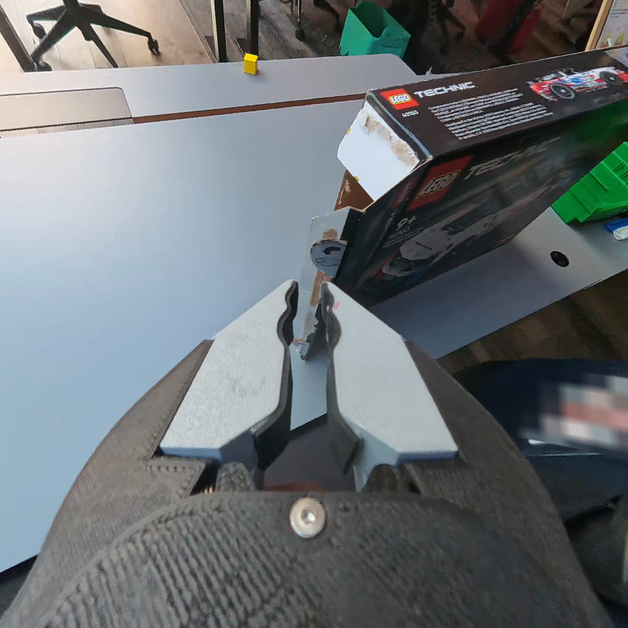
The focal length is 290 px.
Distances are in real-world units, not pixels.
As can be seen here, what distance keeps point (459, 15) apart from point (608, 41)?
304.6 centimetres

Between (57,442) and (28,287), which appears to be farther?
(28,287)

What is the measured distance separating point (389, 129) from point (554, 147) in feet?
0.632

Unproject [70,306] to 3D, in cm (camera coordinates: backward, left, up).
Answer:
(-36.0, 30.1, 0.9)

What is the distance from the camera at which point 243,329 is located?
0.324 ft

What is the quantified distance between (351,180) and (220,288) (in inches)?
9.30

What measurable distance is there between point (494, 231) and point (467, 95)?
267 mm

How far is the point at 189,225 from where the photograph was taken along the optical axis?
44.3 cm

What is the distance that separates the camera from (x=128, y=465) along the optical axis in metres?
0.061

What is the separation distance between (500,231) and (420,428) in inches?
19.09

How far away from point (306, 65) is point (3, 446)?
877 millimetres

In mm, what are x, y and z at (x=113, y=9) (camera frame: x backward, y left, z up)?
(-1948, 1348, 2044)

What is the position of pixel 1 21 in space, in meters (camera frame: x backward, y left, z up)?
(-1.351, 1.463, 1.367)

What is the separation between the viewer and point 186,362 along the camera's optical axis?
0.282 ft

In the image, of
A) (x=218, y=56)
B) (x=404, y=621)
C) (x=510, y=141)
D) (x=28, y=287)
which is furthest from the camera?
(x=218, y=56)

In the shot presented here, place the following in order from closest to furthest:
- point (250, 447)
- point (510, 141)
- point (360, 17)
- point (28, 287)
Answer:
1. point (250, 447)
2. point (510, 141)
3. point (28, 287)
4. point (360, 17)

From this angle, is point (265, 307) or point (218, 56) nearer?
point (265, 307)

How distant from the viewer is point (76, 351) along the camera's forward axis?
33.8 cm

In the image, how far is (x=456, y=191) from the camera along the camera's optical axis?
240 millimetres

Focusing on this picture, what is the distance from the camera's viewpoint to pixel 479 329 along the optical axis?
445mm

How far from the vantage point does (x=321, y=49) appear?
7.237ft

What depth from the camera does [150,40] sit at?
69.32 inches

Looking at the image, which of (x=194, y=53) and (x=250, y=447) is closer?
(x=250, y=447)
